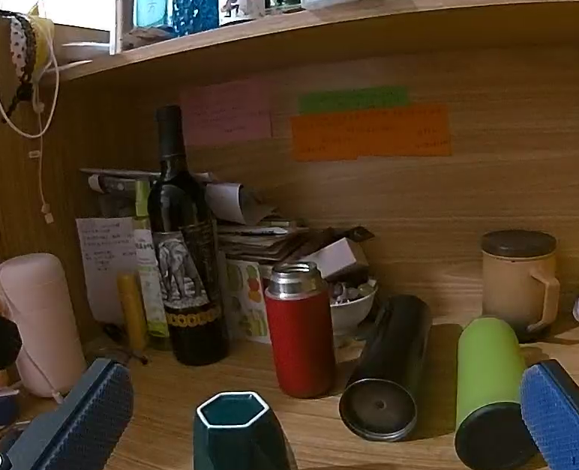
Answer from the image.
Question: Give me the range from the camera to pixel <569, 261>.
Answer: 20.2 in

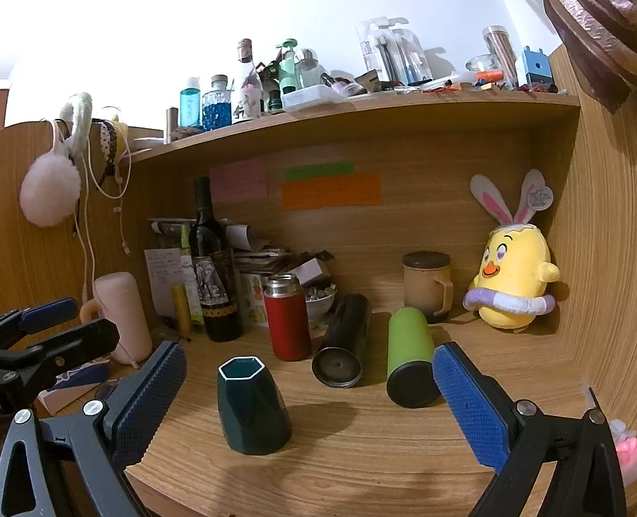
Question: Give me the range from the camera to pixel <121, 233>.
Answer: 18.9 in

